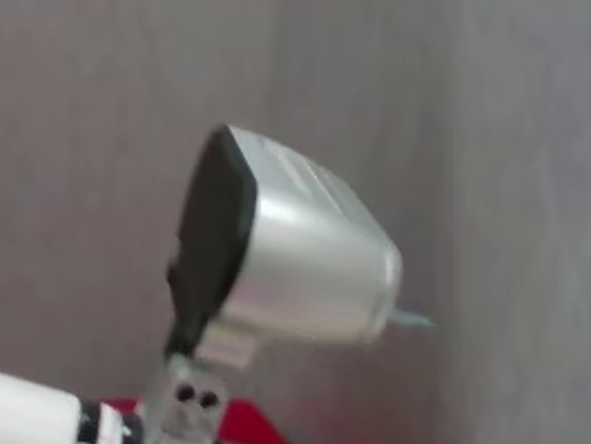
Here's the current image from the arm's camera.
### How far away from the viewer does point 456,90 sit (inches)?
It's 44.9 inches away.

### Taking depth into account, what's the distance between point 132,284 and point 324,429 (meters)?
Straight line: 0.278 meters.

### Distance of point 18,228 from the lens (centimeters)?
145.1 centimeters from the camera.

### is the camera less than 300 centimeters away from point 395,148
Yes.

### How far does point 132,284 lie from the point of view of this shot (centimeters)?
It's 150.9 centimeters away.

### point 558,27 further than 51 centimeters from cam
Yes.

